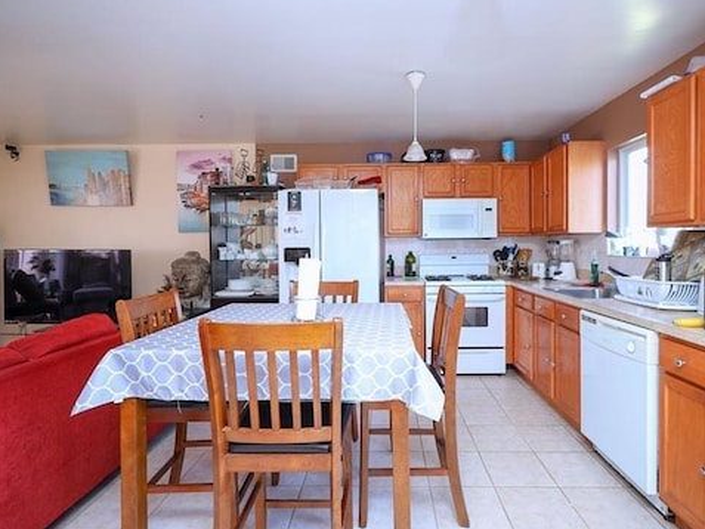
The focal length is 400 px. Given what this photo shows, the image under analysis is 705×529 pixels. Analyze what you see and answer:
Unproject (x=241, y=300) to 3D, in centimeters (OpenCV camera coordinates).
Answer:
(-103, 33, 388)

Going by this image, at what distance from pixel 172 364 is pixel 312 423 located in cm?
53

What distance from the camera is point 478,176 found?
13.2ft

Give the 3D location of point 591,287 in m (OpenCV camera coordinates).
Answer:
(1.89, 0.18, 3.07)

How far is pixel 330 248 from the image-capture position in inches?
143

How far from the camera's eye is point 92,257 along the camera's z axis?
4.43 metres

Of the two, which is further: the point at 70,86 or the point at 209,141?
the point at 209,141

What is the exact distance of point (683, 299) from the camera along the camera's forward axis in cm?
188

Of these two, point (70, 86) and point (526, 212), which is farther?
point (526, 212)

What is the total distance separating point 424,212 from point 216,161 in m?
2.38

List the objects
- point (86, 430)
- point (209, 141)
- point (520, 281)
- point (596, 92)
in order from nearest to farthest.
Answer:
point (86, 430) → point (596, 92) → point (520, 281) → point (209, 141)

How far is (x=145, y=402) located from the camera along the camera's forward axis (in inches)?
61.0

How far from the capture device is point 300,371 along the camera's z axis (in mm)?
1379

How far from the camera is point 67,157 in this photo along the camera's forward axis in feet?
15.3

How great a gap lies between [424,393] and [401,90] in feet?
7.64

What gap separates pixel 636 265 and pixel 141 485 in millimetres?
3237

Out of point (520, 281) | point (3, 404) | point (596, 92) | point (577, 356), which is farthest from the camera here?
point (520, 281)

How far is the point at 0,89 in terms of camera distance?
303cm

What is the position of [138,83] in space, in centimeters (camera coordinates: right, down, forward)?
(-148, -126, 287)

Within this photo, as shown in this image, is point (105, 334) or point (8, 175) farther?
point (8, 175)

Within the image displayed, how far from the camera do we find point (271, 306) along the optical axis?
2.43m

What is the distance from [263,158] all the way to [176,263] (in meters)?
1.43

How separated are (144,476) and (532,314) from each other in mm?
2803
